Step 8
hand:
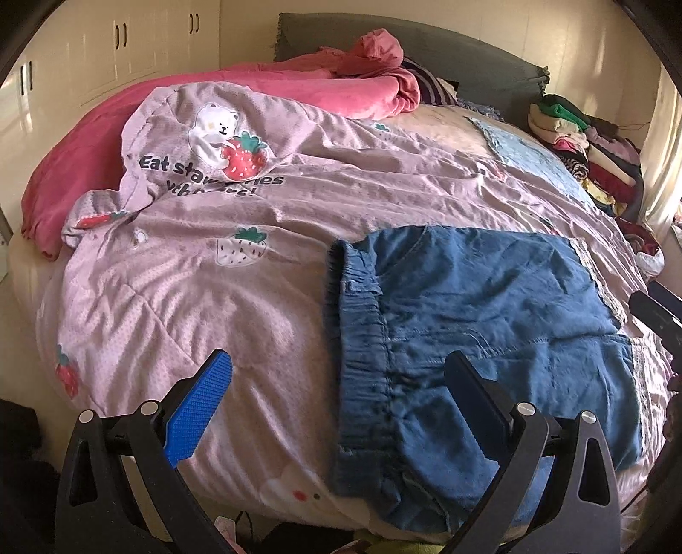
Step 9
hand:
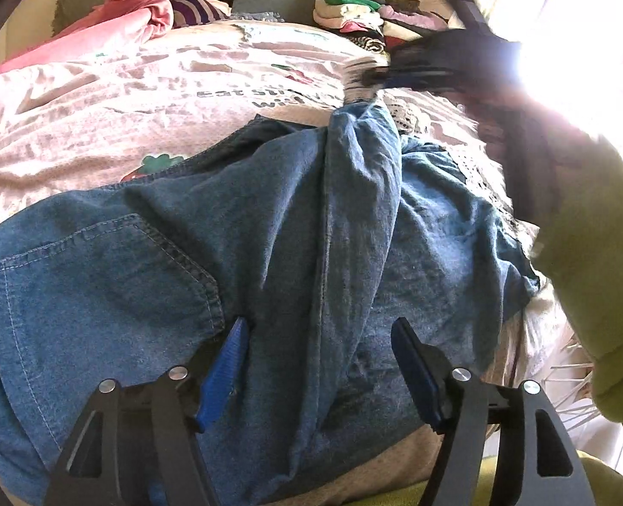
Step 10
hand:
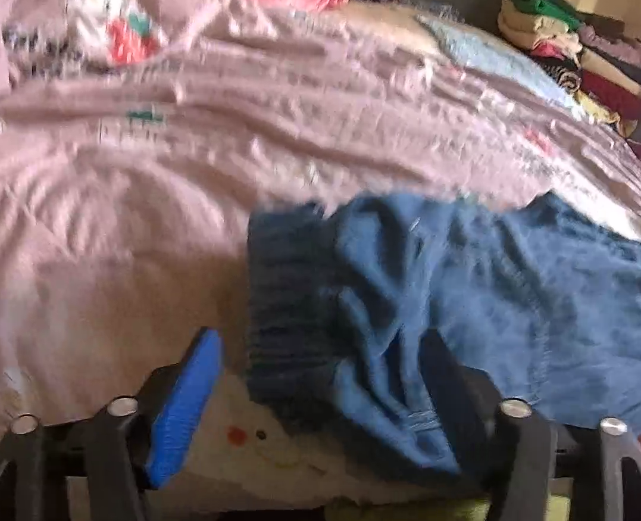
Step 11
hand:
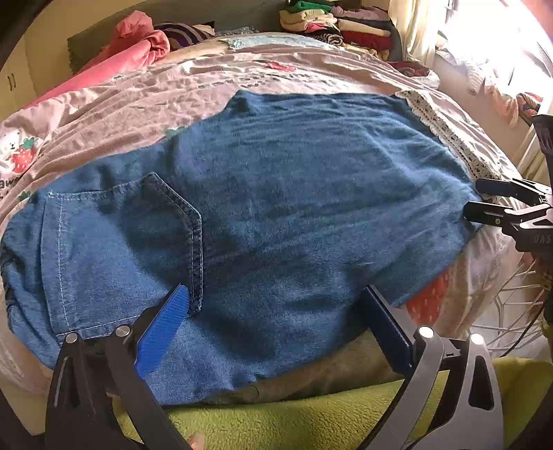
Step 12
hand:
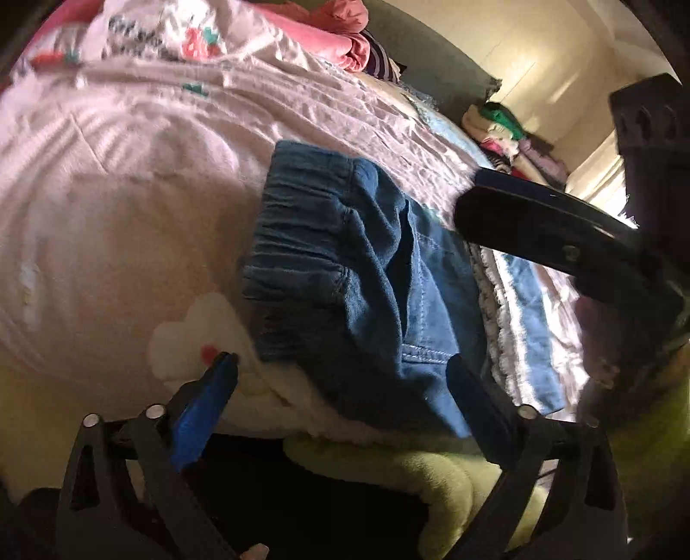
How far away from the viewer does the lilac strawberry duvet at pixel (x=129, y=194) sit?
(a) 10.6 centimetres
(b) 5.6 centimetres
(a) 10.6 centimetres
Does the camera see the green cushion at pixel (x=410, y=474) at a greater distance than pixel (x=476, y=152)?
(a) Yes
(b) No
(b) No
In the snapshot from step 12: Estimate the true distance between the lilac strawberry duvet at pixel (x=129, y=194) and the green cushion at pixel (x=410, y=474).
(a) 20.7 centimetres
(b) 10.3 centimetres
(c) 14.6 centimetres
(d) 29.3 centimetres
(a) 20.7 centimetres
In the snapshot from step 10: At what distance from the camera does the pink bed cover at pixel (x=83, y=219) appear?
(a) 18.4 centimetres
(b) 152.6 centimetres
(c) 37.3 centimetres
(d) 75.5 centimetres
(a) 18.4 centimetres
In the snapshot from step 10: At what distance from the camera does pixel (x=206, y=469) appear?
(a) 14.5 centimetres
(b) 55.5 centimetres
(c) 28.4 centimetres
(a) 14.5 centimetres
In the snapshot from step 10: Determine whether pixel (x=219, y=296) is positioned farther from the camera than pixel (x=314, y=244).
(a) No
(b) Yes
(b) Yes
